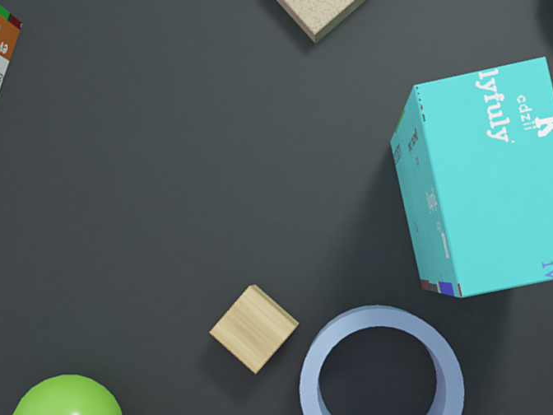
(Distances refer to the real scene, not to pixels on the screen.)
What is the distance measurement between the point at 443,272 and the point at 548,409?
0.573 feet

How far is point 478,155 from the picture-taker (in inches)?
15.21

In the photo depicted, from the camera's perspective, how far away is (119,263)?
22.48 inches

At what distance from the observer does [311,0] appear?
550 mm

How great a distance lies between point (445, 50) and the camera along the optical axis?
56.6cm

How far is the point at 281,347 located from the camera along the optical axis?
1.835 feet

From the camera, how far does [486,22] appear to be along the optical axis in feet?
1.85

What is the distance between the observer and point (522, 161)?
15.14 inches

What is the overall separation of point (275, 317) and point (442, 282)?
12.3 centimetres

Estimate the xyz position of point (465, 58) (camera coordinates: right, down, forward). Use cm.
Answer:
(12.4, -9.8, 56.4)

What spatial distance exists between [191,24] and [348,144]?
0.444 ft

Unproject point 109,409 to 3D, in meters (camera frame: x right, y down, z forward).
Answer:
(-0.103, 0.124, 0.521)

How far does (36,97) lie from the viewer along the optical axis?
58.4 cm

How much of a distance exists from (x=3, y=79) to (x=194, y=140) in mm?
142
